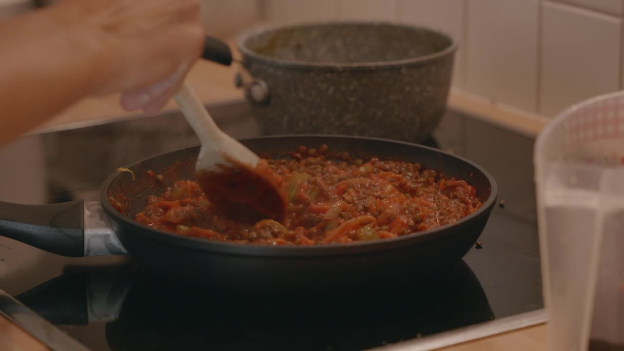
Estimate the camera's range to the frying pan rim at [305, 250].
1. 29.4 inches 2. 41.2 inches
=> 1
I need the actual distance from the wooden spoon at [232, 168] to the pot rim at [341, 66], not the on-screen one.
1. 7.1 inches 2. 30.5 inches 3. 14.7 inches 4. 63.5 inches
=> 1
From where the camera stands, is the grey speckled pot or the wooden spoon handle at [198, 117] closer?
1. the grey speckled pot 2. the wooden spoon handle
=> 2
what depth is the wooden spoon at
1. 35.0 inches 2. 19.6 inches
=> 1
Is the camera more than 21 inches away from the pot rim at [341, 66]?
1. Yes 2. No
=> 1
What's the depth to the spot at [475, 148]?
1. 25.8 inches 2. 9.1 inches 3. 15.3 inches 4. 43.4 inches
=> 4
